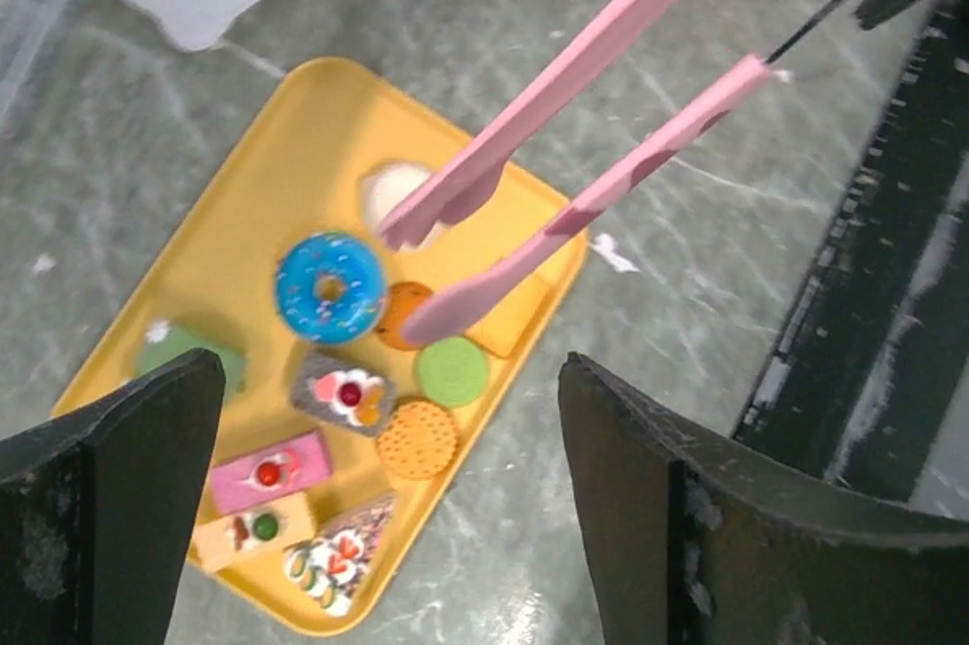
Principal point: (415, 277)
Compute the offset of the blue donut from the fingertips (where they meet when closed) in the camera frame, x right, y down, z forward, in millimetres.
(-46, -16, 272)

